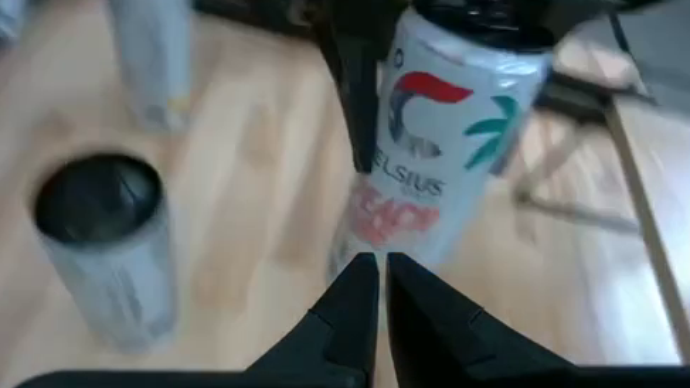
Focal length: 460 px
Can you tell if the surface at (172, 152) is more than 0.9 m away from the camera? No
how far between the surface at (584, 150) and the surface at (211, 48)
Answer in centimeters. 44.7 cm
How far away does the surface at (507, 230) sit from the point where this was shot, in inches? 17.8 in
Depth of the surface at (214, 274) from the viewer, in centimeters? 35.5 cm
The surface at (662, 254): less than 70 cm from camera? Yes
